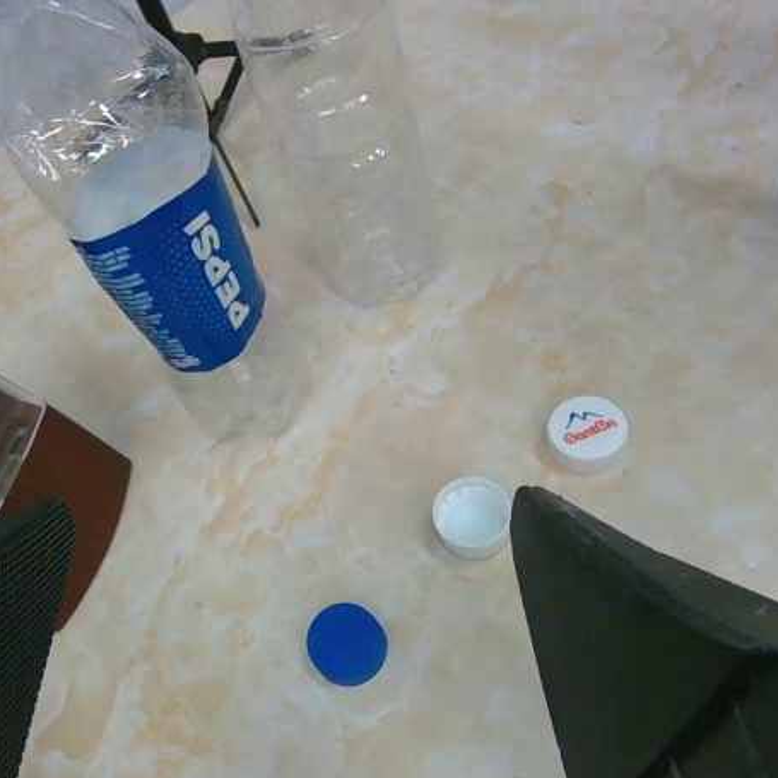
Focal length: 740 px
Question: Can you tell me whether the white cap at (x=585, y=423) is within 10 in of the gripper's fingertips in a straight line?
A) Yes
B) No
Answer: A

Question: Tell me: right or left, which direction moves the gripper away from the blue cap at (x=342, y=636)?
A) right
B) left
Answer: B

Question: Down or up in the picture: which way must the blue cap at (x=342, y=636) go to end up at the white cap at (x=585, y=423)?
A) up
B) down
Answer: A

